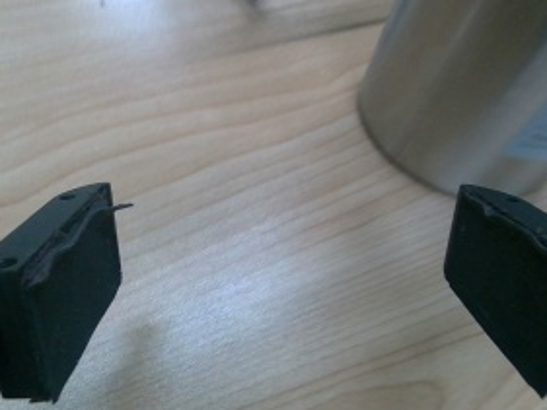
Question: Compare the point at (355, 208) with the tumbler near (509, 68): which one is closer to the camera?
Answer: The tumbler near (509, 68).

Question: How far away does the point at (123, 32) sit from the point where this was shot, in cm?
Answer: Approximately 19.2 centimetres.

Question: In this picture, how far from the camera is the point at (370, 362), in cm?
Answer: Approximately 12.6 centimetres.

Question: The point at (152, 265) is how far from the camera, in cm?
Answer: Approximately 13.3 centimetres.

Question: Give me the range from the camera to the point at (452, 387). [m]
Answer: Approximately 0.125 metres.

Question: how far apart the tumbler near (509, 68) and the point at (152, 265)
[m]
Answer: Approximately 0.119 metres.

